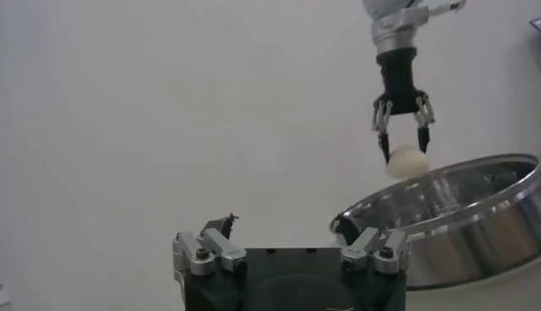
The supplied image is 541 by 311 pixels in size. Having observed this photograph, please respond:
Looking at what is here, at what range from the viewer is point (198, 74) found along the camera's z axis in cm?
67.4

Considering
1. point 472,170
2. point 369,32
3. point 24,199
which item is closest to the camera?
point 472,170

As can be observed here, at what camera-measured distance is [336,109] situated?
73.5 centimetres

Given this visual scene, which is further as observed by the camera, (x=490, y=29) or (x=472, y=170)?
(x=490, y=29)

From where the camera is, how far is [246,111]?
0.691 meters

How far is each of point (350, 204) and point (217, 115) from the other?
0.409 meters

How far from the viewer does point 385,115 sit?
47.7 cm

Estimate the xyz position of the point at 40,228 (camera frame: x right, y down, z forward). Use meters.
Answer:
(-0.504, 0.157, 0.600)

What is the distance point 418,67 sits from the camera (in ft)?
2.649

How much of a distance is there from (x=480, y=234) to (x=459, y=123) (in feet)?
2.139

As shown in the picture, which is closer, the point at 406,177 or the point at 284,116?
the point at 406,177

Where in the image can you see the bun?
(406, 161)

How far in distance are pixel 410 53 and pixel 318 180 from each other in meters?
0.365

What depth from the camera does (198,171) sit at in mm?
664

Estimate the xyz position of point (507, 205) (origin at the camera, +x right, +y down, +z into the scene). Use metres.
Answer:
(0.240, 0.050, 0.281)

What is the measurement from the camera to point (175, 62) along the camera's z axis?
2.177ft

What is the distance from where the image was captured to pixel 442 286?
11.48 inches

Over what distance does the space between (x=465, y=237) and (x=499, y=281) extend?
0.170 feet
